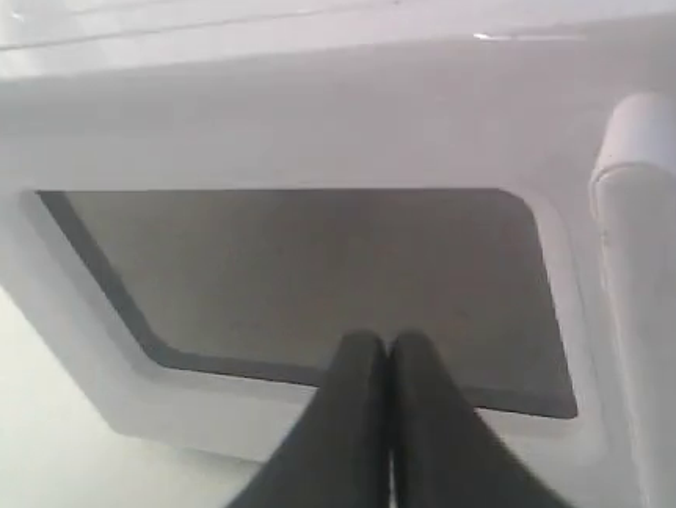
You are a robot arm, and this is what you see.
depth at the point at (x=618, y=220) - 18.4 cm
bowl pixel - Not in the image
